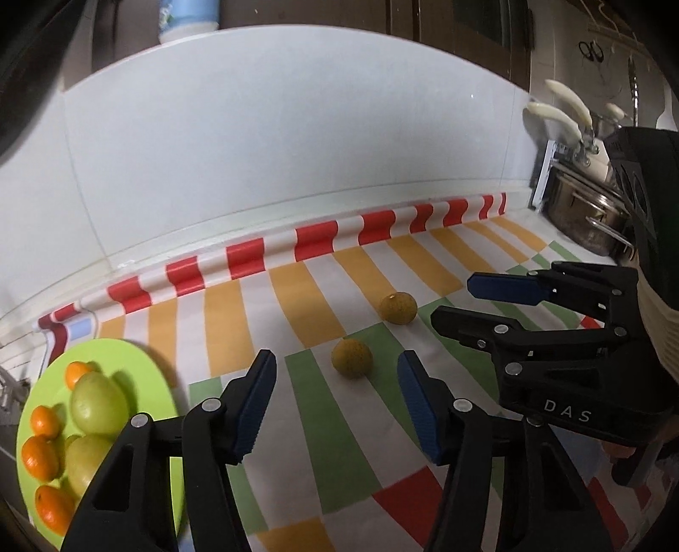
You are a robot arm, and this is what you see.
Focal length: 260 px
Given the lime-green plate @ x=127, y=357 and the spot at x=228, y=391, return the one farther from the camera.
The lime-green plate @ x=127, y=357
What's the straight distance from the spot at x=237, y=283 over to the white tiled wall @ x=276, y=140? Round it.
~14 centimeters
